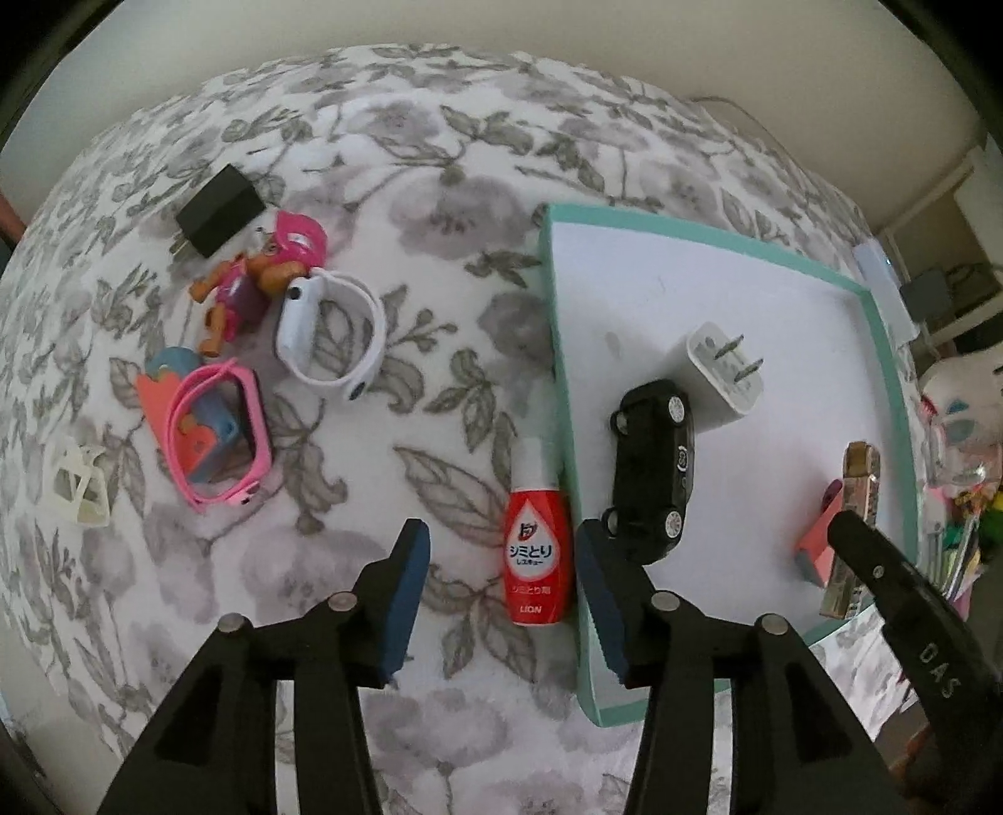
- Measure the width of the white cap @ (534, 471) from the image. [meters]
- around 0.017 meters
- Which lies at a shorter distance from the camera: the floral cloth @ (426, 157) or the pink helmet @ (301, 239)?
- the pink helmet
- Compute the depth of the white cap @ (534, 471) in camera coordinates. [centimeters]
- around 15.4 centimeters
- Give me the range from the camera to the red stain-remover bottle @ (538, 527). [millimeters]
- around 140 millimeters
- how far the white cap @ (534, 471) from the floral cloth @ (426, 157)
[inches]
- around 8.0 inches
